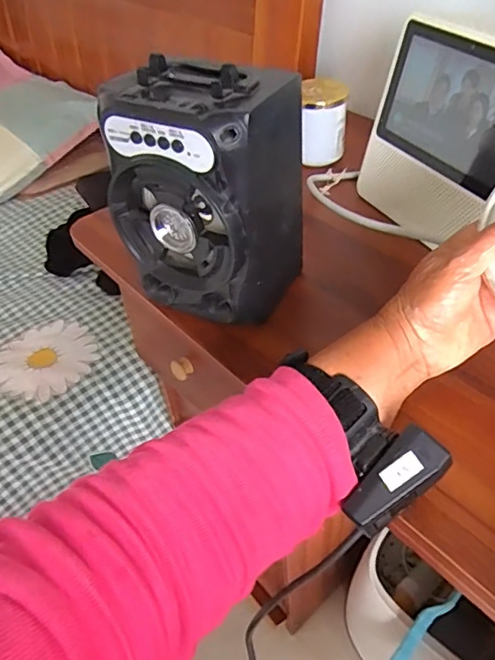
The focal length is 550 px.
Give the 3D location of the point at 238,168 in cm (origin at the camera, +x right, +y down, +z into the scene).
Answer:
(-0.6, -11.0, 37.0)

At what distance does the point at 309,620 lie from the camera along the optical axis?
0.949 m

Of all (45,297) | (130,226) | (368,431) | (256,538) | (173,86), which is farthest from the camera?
(45,297)

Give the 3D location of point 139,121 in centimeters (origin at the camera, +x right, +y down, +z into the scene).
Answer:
(-7.1, -13.9, 36.4)

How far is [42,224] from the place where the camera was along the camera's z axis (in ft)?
3.481

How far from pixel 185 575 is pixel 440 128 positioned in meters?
0.438

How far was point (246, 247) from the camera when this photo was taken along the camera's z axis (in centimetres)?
40.6

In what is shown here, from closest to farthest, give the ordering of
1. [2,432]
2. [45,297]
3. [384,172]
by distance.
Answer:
1. [384,172]
2. [2,432]
3. [45,297]

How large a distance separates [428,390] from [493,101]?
25.1cm

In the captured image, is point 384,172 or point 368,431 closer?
point 368,431

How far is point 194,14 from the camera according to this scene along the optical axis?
0.860 meters

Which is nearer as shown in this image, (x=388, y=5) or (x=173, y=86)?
(x=173, y=86)

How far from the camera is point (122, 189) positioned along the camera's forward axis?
0.409 meters

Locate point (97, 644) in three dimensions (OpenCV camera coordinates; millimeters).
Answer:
(-64, 135, 241)

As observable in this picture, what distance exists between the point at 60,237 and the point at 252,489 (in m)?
0.733

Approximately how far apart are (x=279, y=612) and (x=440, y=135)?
755 millimetres

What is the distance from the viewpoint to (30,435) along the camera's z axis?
2.505 ft

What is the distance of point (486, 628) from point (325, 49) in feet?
2.644

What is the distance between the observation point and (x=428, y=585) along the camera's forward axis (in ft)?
2.731

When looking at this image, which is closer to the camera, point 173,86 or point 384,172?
point 173,86

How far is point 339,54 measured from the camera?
2.534 ft

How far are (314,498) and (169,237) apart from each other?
0.748 ft

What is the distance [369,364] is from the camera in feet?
1.124
